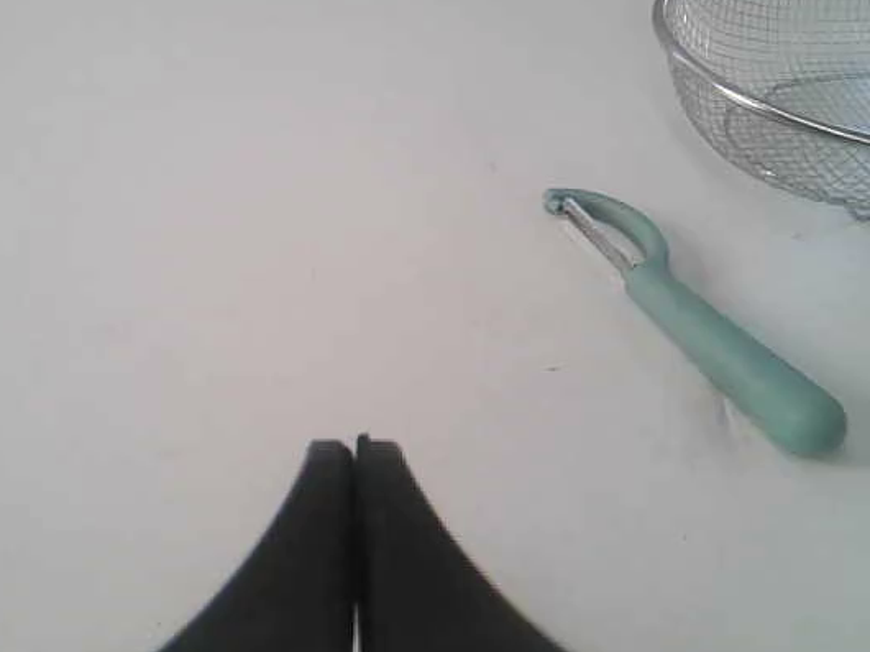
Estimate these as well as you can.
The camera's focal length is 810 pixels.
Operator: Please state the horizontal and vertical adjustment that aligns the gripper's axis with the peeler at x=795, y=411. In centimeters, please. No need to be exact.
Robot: right 14 cm and down 6 cm
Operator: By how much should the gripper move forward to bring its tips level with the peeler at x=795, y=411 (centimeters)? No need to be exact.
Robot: 13 cm
